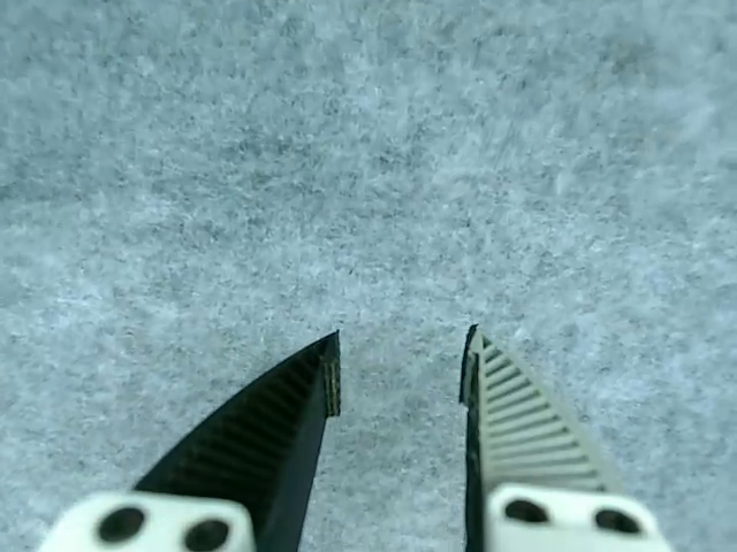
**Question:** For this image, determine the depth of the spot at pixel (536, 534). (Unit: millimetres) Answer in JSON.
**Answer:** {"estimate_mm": 70}

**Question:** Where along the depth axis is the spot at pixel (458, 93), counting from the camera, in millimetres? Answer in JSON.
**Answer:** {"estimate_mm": 112}

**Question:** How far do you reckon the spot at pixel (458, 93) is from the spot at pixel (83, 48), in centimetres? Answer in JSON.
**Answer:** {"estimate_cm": 7.9}

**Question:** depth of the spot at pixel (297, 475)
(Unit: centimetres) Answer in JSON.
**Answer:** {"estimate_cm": 9.7}

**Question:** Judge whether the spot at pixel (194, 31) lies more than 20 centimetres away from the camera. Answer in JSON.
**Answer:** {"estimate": false}

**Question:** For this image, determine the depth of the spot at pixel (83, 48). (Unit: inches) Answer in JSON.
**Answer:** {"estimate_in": 4.2}

